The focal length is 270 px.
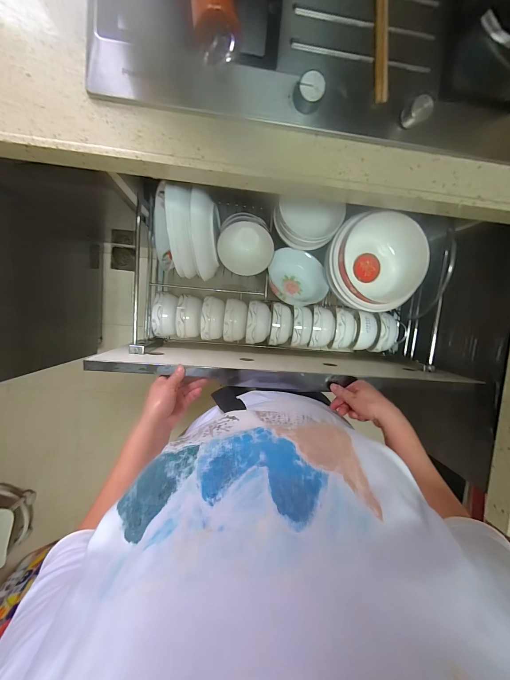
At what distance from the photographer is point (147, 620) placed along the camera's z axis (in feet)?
0.508

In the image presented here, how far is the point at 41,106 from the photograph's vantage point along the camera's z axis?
1.254 ft

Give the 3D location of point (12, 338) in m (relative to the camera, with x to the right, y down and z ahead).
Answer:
(-0.579, -0.004, 0.646)

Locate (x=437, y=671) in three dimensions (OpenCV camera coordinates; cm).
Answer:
(8.5, 15.4, 12.6)

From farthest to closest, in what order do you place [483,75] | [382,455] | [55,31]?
[483,75] → [55,31] → [382,455]

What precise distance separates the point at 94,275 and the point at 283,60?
39.75 inches

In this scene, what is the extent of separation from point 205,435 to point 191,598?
0.131 metres

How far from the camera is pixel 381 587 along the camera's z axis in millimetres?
151

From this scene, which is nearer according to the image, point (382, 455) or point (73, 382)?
point (382, 455)

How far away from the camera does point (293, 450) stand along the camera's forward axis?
241 millimetres

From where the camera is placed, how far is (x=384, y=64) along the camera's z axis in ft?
1.285

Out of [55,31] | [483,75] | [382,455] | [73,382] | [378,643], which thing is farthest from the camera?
[73,382]

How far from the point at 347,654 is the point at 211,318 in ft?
1.845

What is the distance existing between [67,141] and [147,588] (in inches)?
20.81

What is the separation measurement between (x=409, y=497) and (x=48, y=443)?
146.5 cm

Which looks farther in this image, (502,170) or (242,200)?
(242,200)

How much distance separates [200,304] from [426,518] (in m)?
0.551

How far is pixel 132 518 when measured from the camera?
21.1 cm

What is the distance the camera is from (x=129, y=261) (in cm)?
119.1

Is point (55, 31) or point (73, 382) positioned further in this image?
point (73, 382)

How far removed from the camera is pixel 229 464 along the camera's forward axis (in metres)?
0.234

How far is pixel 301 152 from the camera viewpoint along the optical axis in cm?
41.5

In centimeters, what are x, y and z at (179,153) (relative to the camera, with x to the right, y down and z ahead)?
(-11.2, -27.8, 40.3)
